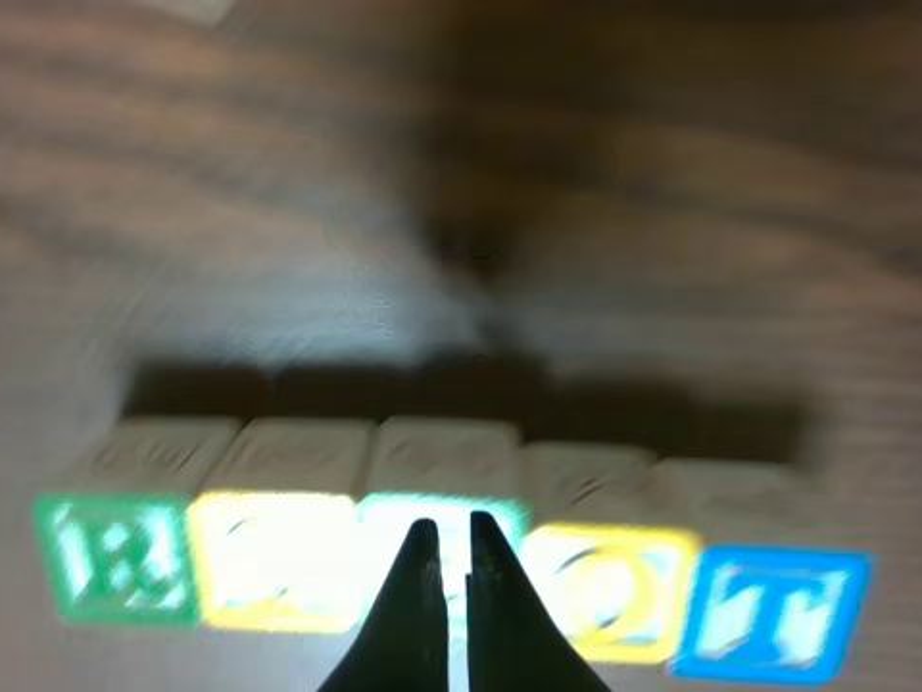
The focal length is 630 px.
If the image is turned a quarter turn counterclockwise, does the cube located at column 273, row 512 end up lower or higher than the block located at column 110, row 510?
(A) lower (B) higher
(B)
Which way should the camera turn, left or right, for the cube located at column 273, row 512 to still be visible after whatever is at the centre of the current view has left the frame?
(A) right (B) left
(B)
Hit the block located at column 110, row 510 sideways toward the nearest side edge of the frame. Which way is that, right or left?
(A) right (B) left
(B)
